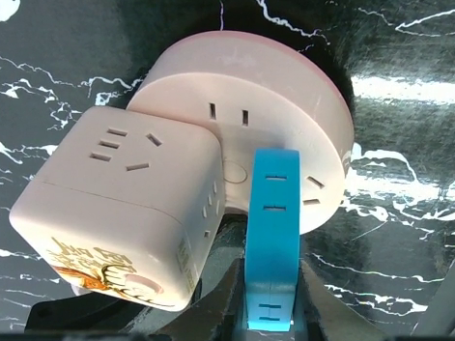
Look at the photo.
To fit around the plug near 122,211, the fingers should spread 69 millimeters.
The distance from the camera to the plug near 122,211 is 122 millimeters.
